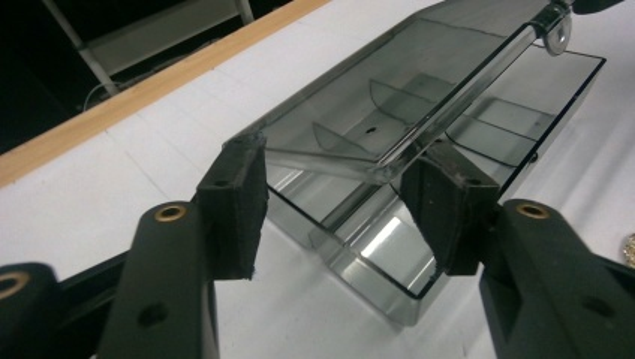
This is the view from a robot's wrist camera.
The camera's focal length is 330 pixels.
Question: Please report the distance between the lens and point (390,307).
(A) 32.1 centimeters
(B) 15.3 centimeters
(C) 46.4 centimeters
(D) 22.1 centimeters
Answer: (B)

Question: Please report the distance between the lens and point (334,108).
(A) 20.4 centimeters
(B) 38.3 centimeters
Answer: (A)

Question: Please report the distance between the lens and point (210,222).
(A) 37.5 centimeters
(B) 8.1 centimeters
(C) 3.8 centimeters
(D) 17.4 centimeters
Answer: (B)

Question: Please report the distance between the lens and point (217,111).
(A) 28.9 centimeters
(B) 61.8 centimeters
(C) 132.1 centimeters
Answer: (A)

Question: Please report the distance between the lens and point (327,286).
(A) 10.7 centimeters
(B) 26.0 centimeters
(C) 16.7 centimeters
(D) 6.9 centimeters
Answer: (C)

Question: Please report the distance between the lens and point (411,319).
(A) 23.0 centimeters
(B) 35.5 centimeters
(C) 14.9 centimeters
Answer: (C)

